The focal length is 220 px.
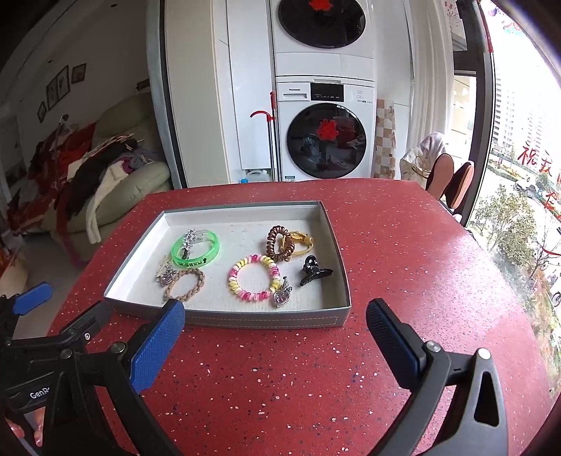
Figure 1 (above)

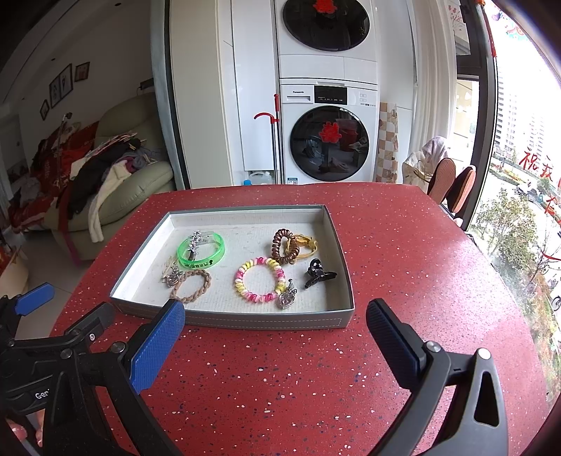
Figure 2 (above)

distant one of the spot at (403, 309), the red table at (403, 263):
red table at (403, 263)
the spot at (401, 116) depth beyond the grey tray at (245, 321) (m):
0.928
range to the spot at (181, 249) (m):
0.311
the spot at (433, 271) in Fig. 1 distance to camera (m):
0.247
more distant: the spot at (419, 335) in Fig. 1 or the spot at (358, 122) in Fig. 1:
spot at (358, 122) in Fig. 1
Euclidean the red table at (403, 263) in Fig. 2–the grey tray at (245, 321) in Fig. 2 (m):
0.238
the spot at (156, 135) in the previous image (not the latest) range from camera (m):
1.169
